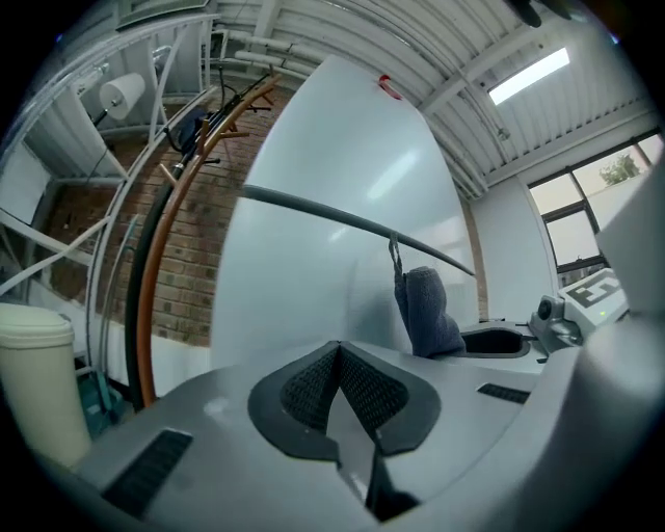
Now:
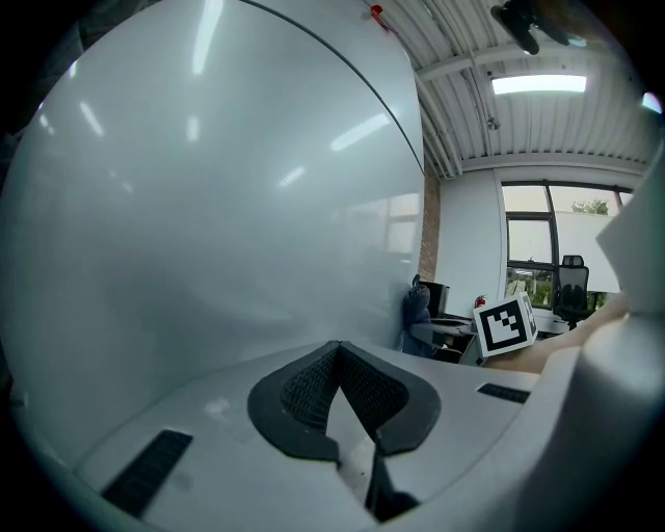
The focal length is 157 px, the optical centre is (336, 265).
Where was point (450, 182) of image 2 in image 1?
[479, 201]
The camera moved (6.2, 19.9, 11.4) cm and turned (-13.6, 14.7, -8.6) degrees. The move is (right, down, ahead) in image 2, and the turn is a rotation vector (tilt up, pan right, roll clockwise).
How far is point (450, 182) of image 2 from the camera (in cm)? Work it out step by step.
Match in image 1: (479, 201)
Lens distortion: too large to triangulate
Depth by eye ≈ 244.6 cm
